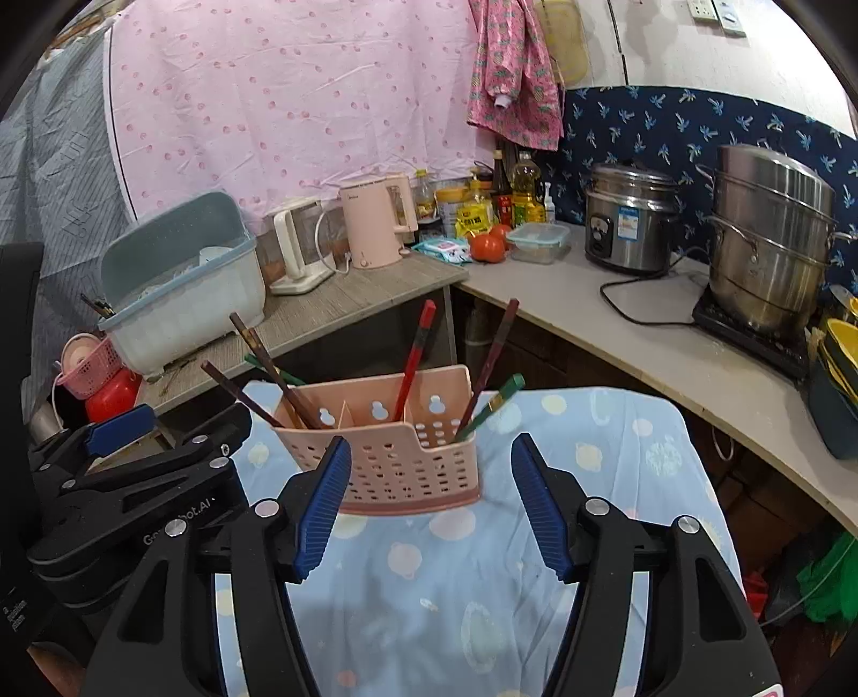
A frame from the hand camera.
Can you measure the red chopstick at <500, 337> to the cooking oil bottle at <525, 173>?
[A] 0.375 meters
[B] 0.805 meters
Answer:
[B] 0.805 meters
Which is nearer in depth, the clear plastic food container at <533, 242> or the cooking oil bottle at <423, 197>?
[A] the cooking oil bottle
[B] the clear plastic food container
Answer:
[B] the clear plastic food container
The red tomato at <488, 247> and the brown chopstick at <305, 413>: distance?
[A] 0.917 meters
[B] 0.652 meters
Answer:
[B] 0.652 meters
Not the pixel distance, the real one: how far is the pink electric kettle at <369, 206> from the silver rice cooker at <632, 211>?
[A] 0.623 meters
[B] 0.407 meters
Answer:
[A] 0.623 meters
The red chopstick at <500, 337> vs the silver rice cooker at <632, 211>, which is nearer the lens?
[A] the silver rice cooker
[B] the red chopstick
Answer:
[B] the red chopstick
